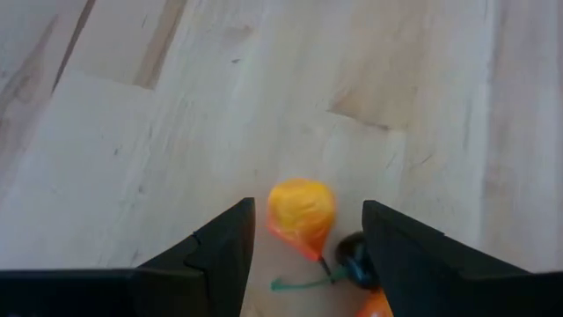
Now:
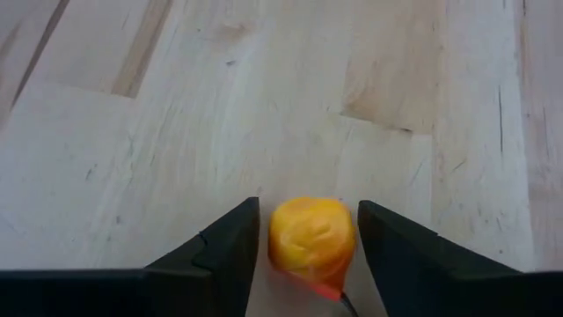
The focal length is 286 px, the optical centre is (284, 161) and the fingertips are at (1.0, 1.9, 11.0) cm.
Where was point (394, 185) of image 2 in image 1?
[369, 173]
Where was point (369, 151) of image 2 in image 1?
[350, 144]
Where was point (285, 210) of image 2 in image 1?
[280, 187]
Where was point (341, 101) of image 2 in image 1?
[329, 100]
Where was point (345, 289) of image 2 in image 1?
[323, 252]
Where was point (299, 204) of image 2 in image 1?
[291, 184]
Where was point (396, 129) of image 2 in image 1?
[376, 126]
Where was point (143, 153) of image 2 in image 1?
[161, 137]
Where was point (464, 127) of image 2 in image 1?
[435, 126]
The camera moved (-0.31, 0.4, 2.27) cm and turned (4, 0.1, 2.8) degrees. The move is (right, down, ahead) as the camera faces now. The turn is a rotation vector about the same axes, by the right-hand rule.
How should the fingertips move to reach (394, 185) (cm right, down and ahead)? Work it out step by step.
In image 1: (369, 173)
Lens distortion: small
Corrected for the turn = (369, 173) rotated by (-4, -0.1, -2.8) degrees = (370, 189)
Disparity in x = 370 − 394 = -24 px
Pixels from centre = 370 − 284 = 86 px
Depth = (focal length × move right − pixels from centre × move ahead) / disparity = (286 × (-0.31) − 86 × 2.27) / (-24) = (-88.66 − 195.22) / (-24) = -283.88 / (-24) = 11.8 cm
Right of the camera = (x − centre x) × depth / focal length = (394 − 284) × 11.8 / 286 = 4.5 cm
Down from the camera = (y − centre y) × depth / focal length = (185 − 161) × 11.8 / 286 = 1.0 cm
Offset = (right, down, depth) − fingertips = (4.5, 1.0, 11.8) − (1.0, 1.9, 11.0) = (3.5, -0.9, 0.8) cm
Is that point where the fingertips would close? maybe
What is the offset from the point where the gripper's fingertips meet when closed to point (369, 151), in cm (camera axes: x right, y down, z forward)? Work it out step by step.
In image 1: (350, 144)
Lens distortion: small
Corrected for the turn = (350, 144) rotated by (-4, -0.1, -2.8) degrees = (349, 161)
Disparity in x = 349 − 369 = -20 px
Pixels from centre = 349 − 284 = 65 px
Depth = (focal length × move right − pixels from centre × move ahead) / disparity = (286 × (-0.31) − 65 × 2.27) / (-20) = (-88.66 − 147.55) / (-20) = -236.21 / (-20) = 11.8 cm
Right of the camera = (x − centre x) × depth / focal length = (369 − 284) × 11.8 / 286 = 3.5 cm
Down from the camera = (y − centre y) × depth / focal length = (151 − 161) × 11.8 / 286 = -0.4 cm
Offset = (right, down, depth) − fingertips = (3.5, -0.4, 11.8) − (1.0, 1.9, 11.0) = (2.5, -2.3, 0.8) cm
Is that point where the fingertips would close? no
